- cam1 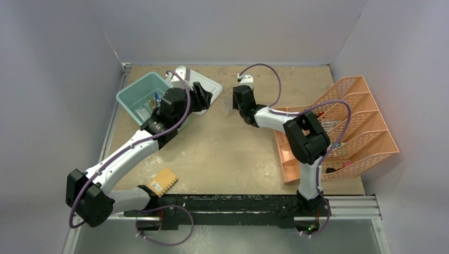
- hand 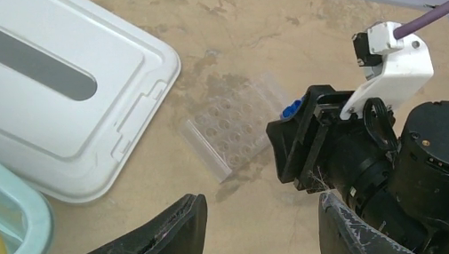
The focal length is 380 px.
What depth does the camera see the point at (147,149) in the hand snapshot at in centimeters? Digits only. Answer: 43
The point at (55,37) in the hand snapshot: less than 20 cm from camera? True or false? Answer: false
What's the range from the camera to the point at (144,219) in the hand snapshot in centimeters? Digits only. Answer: 39
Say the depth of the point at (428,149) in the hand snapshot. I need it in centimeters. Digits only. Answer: 19
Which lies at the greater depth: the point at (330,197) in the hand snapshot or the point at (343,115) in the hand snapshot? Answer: point at (343,115) in the hand snapshot
